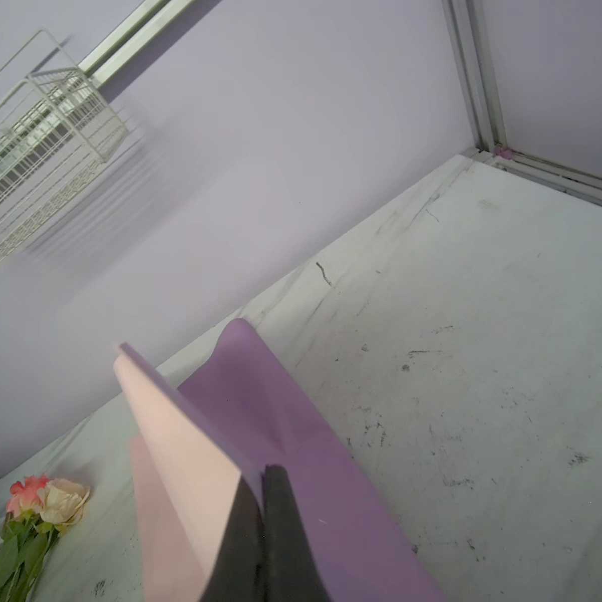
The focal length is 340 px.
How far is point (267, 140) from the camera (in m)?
0.506
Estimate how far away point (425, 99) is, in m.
0.516
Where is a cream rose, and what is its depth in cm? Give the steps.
Pixel: (67, 494)
Edges: (44, 496), (82, 509)
Size in pixels = √((82 − 44)² + (509 − 496)²) = 40 px
True size ≈ 5.6 cm
Distance = focal length × true size / size in pixels = 340 × 5.6 / 40 = 47.6 cm
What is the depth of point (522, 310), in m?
0.334
